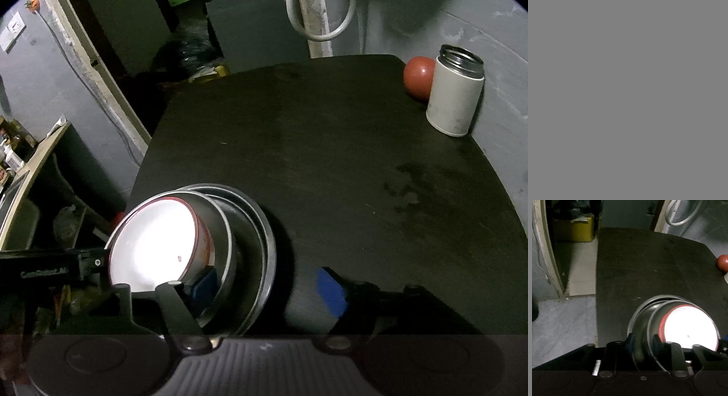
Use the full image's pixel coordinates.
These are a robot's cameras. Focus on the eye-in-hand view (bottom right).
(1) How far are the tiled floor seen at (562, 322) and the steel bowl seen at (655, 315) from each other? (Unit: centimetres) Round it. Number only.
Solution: 99
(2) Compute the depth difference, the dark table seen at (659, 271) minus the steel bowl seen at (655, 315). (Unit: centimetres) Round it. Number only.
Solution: 16
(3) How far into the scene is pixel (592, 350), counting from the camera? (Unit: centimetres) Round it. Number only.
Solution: 8
